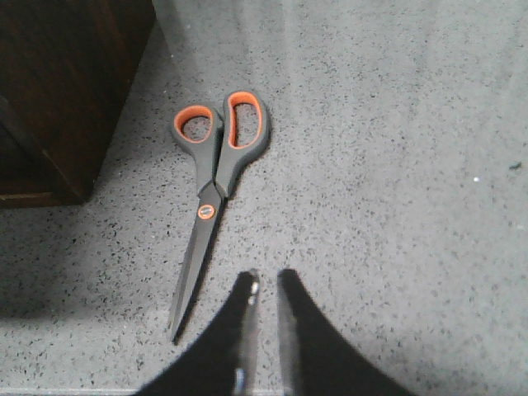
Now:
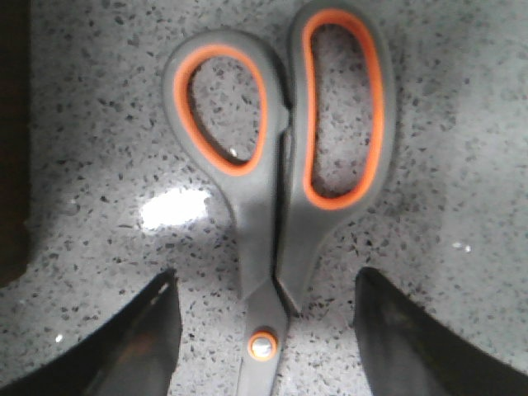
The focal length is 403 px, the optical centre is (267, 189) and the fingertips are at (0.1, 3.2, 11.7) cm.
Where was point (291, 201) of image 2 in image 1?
[222, 149]
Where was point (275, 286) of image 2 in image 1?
[214, 184]
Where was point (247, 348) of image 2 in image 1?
[197, 213]
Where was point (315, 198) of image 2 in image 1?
[234, 146]
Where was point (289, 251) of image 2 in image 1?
[221, 167]
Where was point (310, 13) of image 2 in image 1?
[231, 95]
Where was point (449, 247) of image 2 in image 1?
[304, 168]
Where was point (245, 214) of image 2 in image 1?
[200, 157]
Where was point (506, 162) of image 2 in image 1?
[323, 134]
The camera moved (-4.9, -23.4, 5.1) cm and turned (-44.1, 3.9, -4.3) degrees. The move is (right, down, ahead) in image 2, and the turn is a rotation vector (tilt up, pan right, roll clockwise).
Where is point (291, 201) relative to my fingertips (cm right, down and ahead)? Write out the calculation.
In image 1: (222, 149)
Lens distortion: small
Without the rotation = (222, 149) rotated by (44.1, -3.9, 4.3) degrees = (181, -300)
Shift in y = -300 − 201 = -501 px
Pixels from centre = -300 − 189 = -489 px
Depth = (focal length × move down − pixels from centre × move ahead) / shift = (403 × (-23.4) − (-489) × 5.1) / (-501) = (-9430.2 − (-2493.9)) / (-501) = -6936.3 / (-501) = 13.8 cm
Right of the camera = (x − centre x) × depth / focal length = (291 − 267) × 13.8 / 403 = 0.8 cm
Down from the camera = (y − centre y) × depth / focal length = (201 − 189) × 13.8 / 403 = 0.4 cm
Offset = (right, down, depth) − fingertips = (0.8, 0.4, 13.8) − (0.1, 3.2, 11.7) = (0.7, -2.8, 2.1) cm
If I closed now, would that point be between the fingertips? no
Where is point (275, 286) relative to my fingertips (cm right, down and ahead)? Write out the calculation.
In image 1: (214, 184)
Lens distortion: small
Without the rotation = (214, 184) rotated by (44.1, -3.9, 4.3) degrees = (172, -223)
Shift in y = -223 − 286 = -509 px
Pixels from centre = -223 − 189 = -412 px
Depth = (focal length × move down − pixels from centre × move ahead) / shift = (403 × (-23.4) − (-412) × 5.1) / (-509) = (-9430.2 − (-2101.2)) / (-509) = -7329 / (-509) = 14.4 cm
Right of the camera = (x − centre x) × depth / focal length = (275 − 267) × 14.4 / 403 = 0.3 cm
Down from the camera = (y − centre y) × depth / focal length = (286 − 189) × 14.4 / 403 = 3.5 cm
Offset = (right, down, depth) − fingertips = (0.3, 3.5, 14.4) − (0.1, 3.2, 11.7) = (0.2, 0.3, 2.7) cm
If I closed now, would that point be between the fingertips? no
